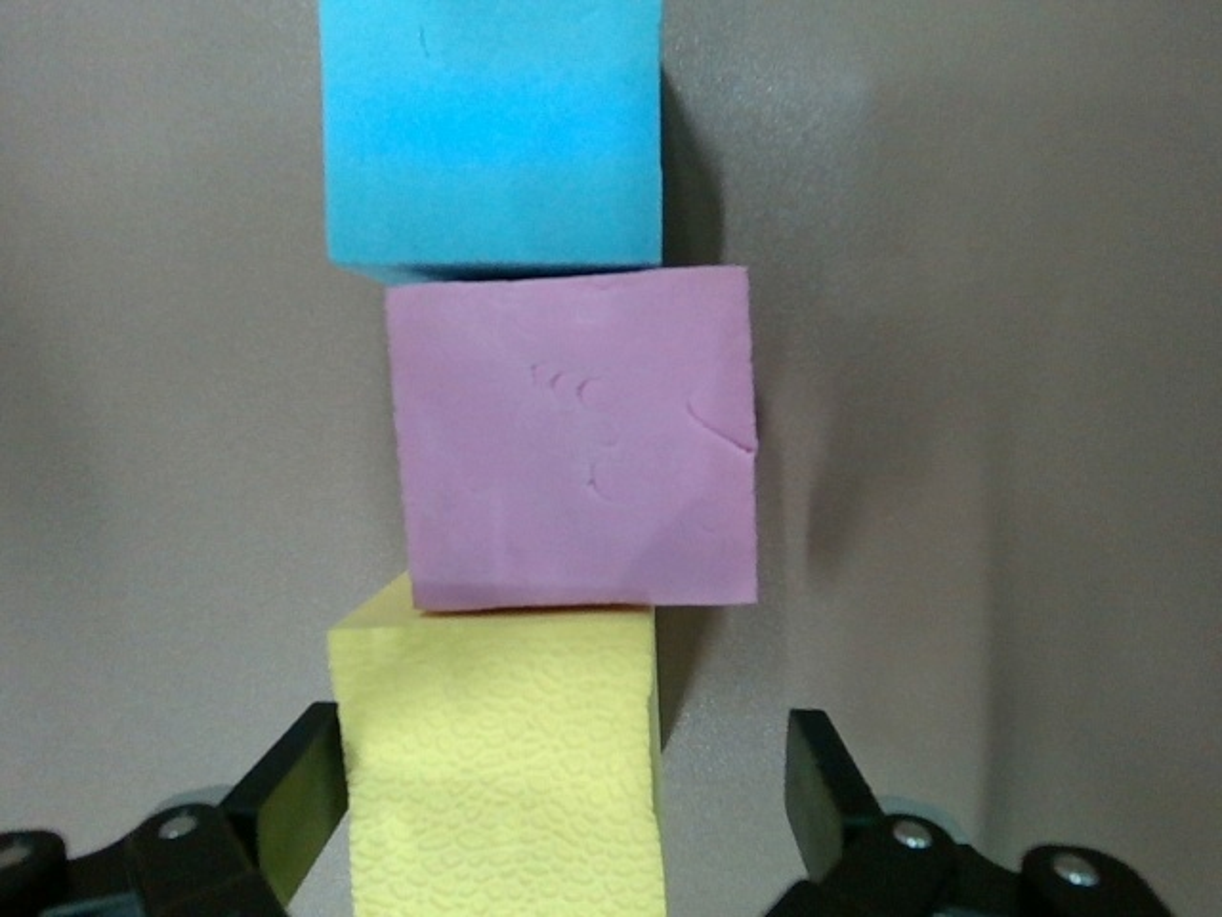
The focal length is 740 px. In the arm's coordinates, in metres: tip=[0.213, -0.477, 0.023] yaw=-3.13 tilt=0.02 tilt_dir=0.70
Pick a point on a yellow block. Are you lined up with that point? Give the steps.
Yellow block: at (501, 765)
Where the gripper would land: (570, 746)
Error right in the image ≈ -0.010 m
Error up in the image ≈ 0.011 m, after correcting for the viewing angle (in raw pixels, the point is below the landing spot)
Image right, in the arm's axes = (cos(yaw), sin(yaw)) = (cos(-3.13), sin(-3.13)) = (-1.000, -0.012)
Image up, in the arm's axes = (-sin(yaw), cos(yaw)) = (0.012, -1.000)
Move = error right × image right + error up × image up = -0.010 × (-1.000, -0.012) + 0.011 × (0.012, -1.000) = (0.010, -0.011) m
Target = tip + move = (0.213, -0.477) + (0.010, -0.011) = (0.223, -0.488) m
Length of the move = √(0.010² + (-0.011)²) = 0.015 m
Lined up (within 0.02 m)? 0.015 < 0.02, so yes
